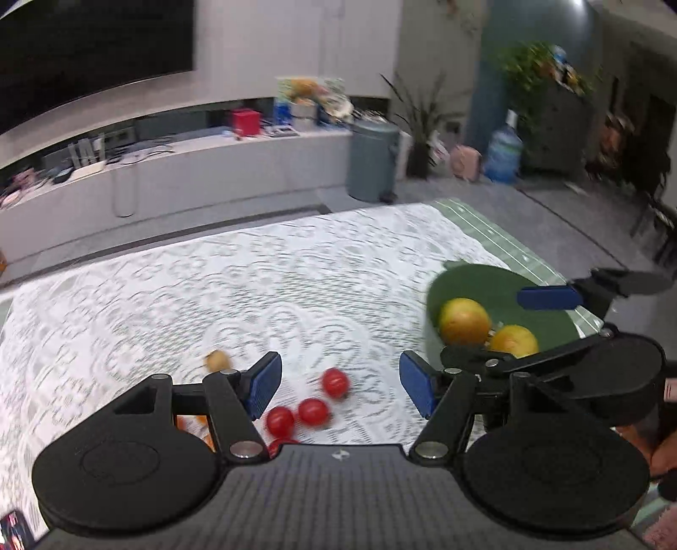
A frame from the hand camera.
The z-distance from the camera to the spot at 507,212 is 1.71m.
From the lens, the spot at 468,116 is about 2.03m away.
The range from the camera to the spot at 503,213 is 1.69m.
